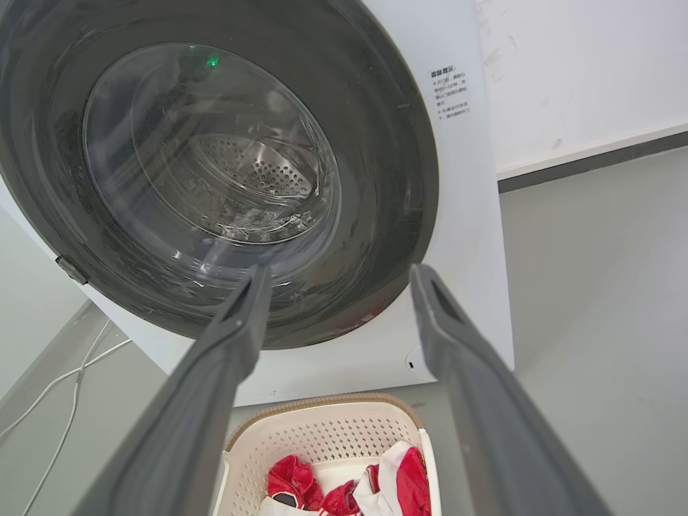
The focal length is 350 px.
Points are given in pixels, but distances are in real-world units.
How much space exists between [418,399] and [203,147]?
21.26 inches

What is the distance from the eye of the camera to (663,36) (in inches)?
30.40

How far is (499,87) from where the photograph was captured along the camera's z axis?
2.823ft

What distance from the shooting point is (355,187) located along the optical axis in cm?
37.4

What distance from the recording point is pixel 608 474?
468 mm

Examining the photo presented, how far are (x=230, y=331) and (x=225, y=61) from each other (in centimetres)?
33.6

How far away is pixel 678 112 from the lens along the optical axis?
87.4cm

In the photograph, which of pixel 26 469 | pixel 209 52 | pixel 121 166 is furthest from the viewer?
pixel 26 469

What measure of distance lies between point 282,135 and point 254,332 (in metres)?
0.357

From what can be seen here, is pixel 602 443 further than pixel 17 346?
No

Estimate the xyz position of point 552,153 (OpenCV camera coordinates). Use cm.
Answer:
(56.3, -28.5, 95.9)

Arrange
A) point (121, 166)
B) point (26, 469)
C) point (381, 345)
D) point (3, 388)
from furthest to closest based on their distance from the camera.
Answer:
point (3, 388)
point (26, 469)
point (381, 345)
point (121, 166)

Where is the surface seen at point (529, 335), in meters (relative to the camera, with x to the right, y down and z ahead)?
(0.345, 0.145, 0.668)

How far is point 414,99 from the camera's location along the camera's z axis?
0.965ft

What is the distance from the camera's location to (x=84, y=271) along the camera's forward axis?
1.544 feet

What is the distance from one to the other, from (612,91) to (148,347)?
1178mm

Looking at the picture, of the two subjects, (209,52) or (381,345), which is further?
(381,345)

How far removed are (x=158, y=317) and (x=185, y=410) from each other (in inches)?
20.14

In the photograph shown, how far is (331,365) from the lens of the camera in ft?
2.030

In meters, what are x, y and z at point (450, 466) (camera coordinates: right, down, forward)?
(0.159, 0.313, 0.533)

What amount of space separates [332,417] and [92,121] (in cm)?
50.6

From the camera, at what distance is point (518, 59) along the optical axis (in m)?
0.821

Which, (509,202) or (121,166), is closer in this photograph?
(121,166)
